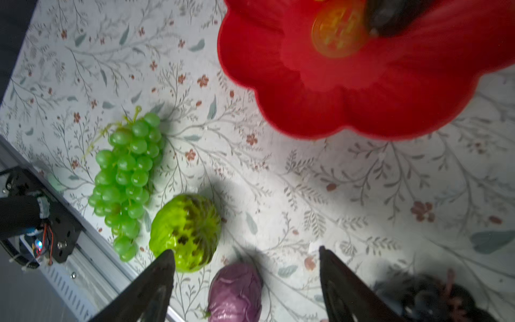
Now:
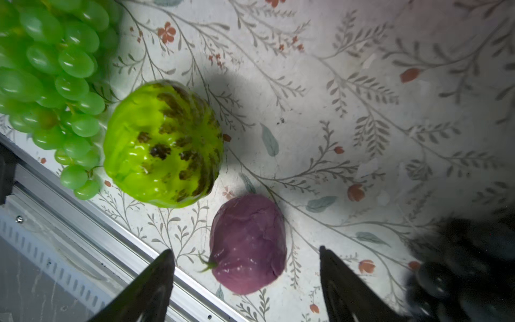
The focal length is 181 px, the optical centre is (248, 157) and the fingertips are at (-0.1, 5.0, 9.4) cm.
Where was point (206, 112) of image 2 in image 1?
[209, 210]
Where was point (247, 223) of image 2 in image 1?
[231, 285]
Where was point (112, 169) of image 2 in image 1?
[154, 248]
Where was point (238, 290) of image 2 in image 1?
out of view
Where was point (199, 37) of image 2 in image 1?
[209, 158]
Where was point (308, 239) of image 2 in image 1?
[281, 299]
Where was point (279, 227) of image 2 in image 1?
[253, 289]
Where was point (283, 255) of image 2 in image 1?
[256, 311]
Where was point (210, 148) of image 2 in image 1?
[210, 233]
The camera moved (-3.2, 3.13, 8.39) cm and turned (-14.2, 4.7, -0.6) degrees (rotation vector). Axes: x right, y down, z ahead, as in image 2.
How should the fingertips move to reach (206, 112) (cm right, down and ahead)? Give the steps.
In image 1: (209, 210)
Lens distortion: small, but non-square pixels can throw off triangulation
Estimated depth ~ 11.5 cm
Right of the camera ~ -2.7 cm
Down from the camera ~ -2.6 cm
Offset = (right, down, depth) - fingertips = (-2.7, -2.6, 11.5) - (-0.1, 5.0, 9.4) = (-2.6, -7.6, 2.1) cm
Would closing now pinch that exact spot? no
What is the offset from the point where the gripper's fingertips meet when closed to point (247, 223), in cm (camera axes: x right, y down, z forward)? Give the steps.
In image 1: (231, 285)
Lens distortion: small
Without the rotation = (231, 285) rotated by (14.2, -4.7, 0.6) degrees = (218, 227)
Shift in x = 218 - 247 = -29 px
Pixels from centre = 218 - 248 = -30 px
Depth = (focal length * move right - pixels from centre * move ahead) / shift = (181 * (-3.2) - (-30) * 8.39) / (-29) = (-579.2 - (-251.7)) / (-29) = -327.5 / (-29) = 11.3 cm
Right of the camera ~ -0.1 cm
Down from the camera ~ 3.9 cm
Offset = (right, down, depth) - fingertips = (-0.1, 3.9, 11.3) - (-0.1, 5.0, 9.4) = (0.0, -1.1, 1.9) cm
Would closing now pinch that exact spot? no
